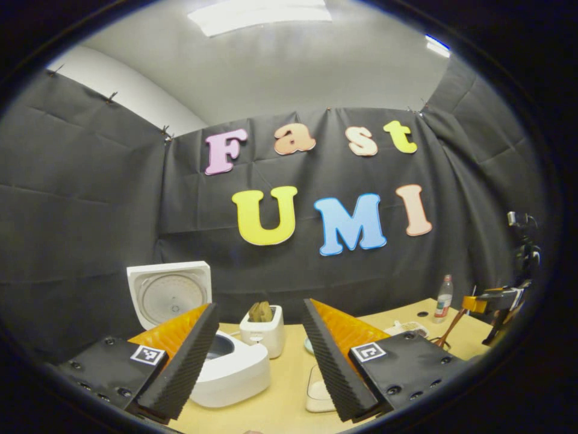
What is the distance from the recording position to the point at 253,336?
50.6 cm

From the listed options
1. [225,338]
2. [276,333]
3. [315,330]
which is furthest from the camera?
[276,333]

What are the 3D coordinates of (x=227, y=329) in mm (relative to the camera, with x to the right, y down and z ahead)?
(-293, 668, 805)

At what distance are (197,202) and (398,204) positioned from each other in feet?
3.763

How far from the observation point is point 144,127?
94.2 centimetres

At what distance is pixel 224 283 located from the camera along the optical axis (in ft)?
3.062

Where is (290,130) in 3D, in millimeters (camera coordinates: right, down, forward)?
(29, -607, 1088)

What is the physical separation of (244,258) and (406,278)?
0.861 metres

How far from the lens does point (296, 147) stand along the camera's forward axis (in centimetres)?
105.3

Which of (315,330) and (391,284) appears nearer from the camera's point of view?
(315,330)

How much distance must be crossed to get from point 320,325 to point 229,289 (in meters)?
0.955

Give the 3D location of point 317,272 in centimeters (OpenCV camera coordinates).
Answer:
(14.6, 30.2, 89.9)

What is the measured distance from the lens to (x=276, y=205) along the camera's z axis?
39.26 inches

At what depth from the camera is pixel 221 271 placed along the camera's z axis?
0.948 m

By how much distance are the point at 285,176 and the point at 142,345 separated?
1.025 m

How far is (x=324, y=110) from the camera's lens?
43.42 inches

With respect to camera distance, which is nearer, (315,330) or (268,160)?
(315,330)

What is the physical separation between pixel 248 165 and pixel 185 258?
0.728m

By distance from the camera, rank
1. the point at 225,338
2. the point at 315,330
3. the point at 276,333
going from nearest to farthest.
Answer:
the point at 315,330
the point at 225,338
the point at 276,333

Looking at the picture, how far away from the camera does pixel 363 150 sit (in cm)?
100.8

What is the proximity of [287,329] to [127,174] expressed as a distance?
1315mm

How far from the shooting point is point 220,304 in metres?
0.911
